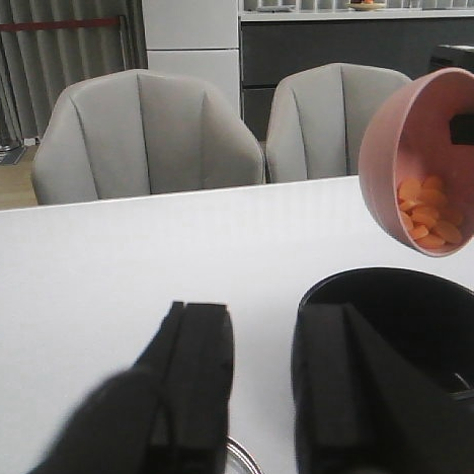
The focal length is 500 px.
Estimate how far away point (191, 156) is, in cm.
114.3
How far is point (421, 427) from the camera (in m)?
0.069
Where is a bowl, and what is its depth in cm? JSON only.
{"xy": [415, 149], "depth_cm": 40.5}
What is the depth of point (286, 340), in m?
0.516
